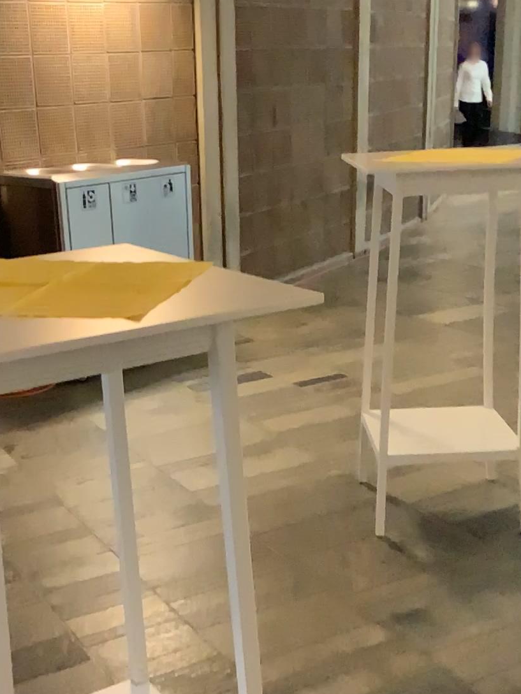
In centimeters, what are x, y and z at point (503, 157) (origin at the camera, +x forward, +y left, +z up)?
(311, -71, 55)

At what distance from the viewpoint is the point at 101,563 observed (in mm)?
3180

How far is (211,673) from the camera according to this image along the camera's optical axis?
2.62 metres

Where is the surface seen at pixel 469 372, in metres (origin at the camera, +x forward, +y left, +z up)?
(4.90, -0.99, -0.12)

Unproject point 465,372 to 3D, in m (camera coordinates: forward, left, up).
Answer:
(4.90, -0.96, -0.12)

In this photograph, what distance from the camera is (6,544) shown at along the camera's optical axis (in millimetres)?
3373

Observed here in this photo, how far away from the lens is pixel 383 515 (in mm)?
3438

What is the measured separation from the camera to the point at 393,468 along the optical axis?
3507 mm

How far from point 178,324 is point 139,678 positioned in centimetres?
97

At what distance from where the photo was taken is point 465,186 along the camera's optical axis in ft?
10.2

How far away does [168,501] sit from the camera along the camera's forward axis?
371cm

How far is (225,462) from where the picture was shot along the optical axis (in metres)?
1.55

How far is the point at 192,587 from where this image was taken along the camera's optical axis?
306 cm
